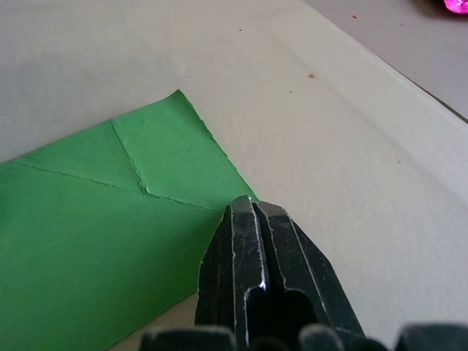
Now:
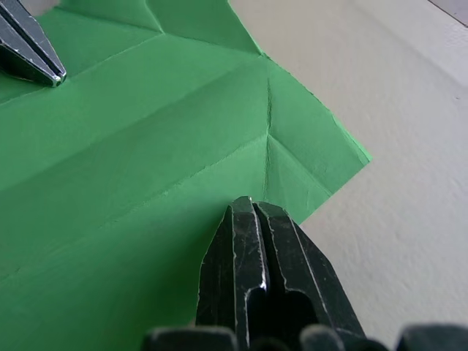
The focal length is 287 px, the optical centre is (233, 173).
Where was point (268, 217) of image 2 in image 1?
on the gripper
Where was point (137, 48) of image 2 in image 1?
[110, 214]
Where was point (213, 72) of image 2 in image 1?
hidden
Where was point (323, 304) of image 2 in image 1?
on the gripper
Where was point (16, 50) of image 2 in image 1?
out of view
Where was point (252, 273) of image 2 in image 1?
on the gripper
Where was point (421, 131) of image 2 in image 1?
out of view
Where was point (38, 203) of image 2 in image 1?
out of view
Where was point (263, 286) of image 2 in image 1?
on the gripper
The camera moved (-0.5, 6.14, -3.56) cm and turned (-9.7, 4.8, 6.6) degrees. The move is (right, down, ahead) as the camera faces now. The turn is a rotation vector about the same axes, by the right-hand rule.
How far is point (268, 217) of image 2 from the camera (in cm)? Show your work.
In image 1: it moves with the camera, so can't triangulate
Depth by eye ≈ 7.7 cm
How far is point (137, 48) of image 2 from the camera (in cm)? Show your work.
In image 1: (110, 214)
Lens distortion: small
With the camera's turn undone = (110, 214) rotated by (9.7, -4.8, -6.6) degrees = (85, 181)
Shift in y = 181 - 48 = 133 px
Pixels from centre = 181 - 173 = 8 px
Depth = (focal length · move down - pixels from centre · move ahead) / shift = (287 · 6.14 - 8 · (-3.56)) / 133 = (1762.18 - (-28.48)) / 133 = 1790.66 / 133 = 13.5 cm
